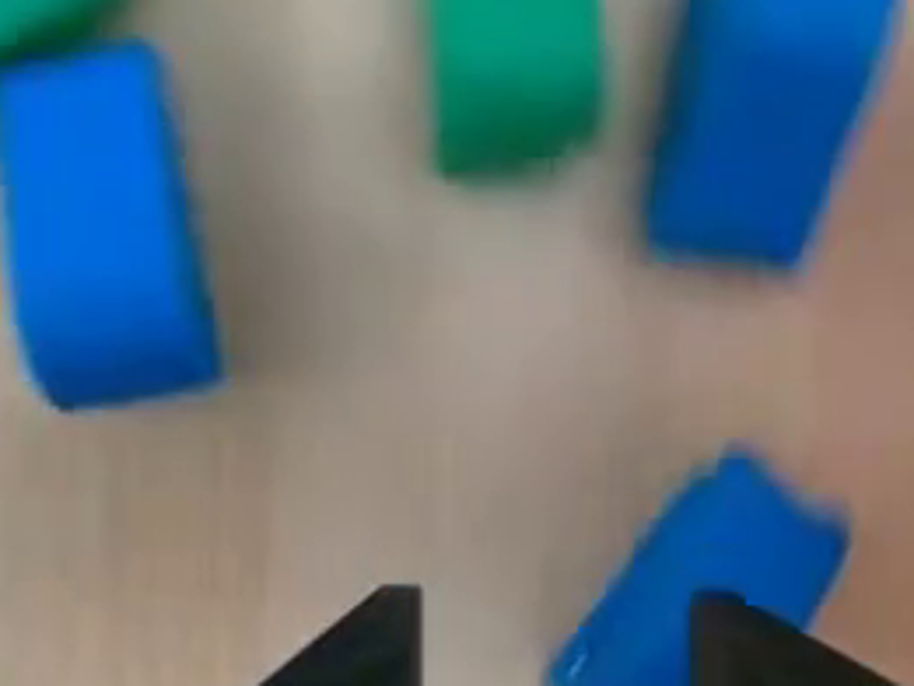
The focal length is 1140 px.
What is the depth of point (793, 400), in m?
0.146
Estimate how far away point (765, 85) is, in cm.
12.0
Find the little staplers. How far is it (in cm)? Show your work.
Pixel: (103, 222)
Endpoints: (61, 53), (130, 400)
Size in pixels = √((130 − 61)² + (400 − 53)²) = 354 px
Physical size ≈ 3.7 cm
Depth = focal length × physical size ÷ size in pixels = 1140 × 3.7 ÷ 354 = 11.9 cm
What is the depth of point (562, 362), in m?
0.142
